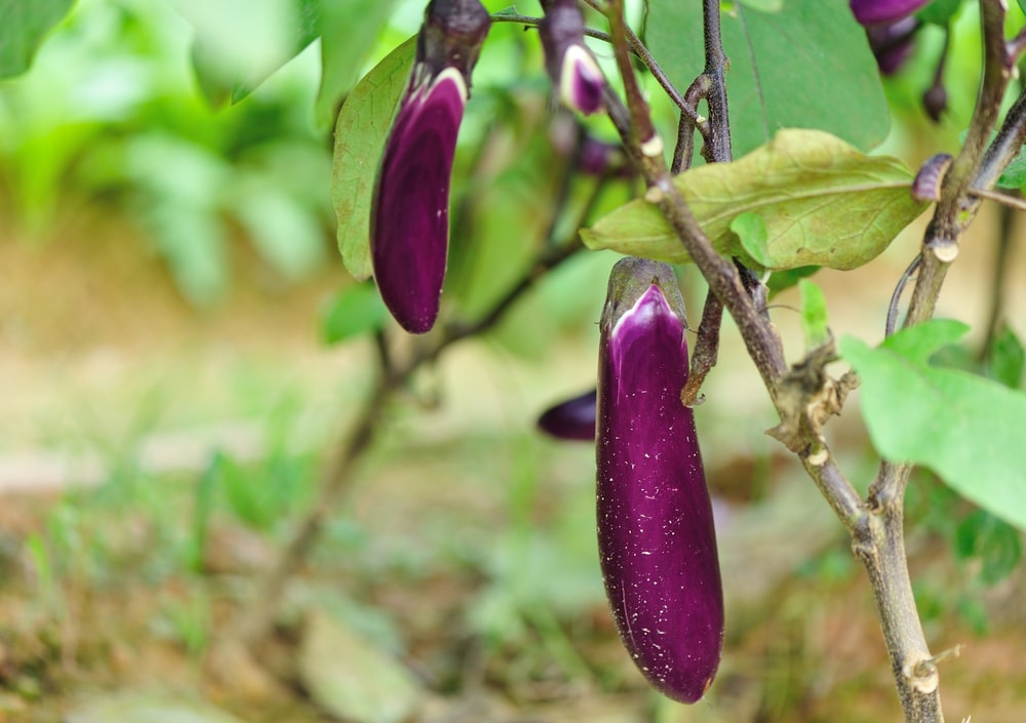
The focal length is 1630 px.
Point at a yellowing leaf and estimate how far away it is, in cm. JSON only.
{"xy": [787, 200], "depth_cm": 53.8}
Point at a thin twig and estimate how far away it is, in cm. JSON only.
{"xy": [635, 51], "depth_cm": 56.0}
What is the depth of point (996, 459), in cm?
46.7
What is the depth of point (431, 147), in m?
0.526
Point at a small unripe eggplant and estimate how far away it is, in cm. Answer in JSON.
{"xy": [655, 489], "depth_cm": 56.9}
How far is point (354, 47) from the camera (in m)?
0.480
